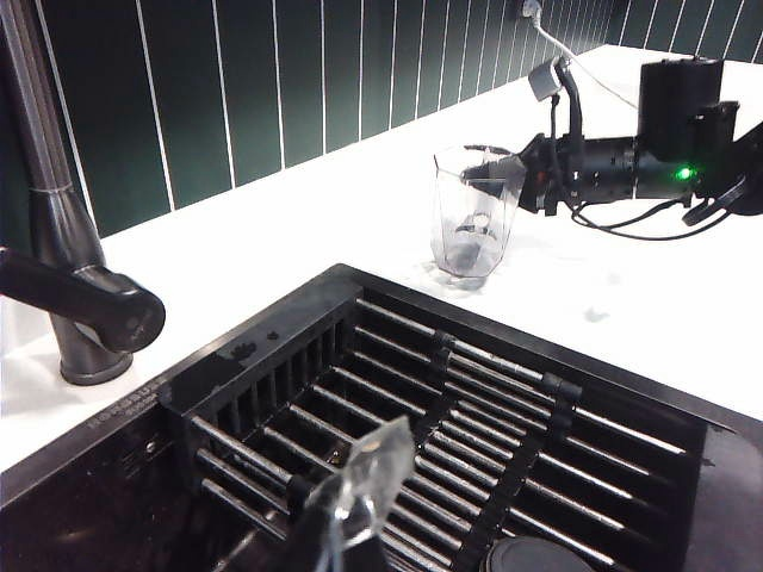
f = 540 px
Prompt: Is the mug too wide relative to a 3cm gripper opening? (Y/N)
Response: Y

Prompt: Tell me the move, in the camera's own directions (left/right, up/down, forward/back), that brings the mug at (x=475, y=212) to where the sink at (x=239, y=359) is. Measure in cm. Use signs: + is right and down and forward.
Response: (-18.8, 11.9, -5.1)

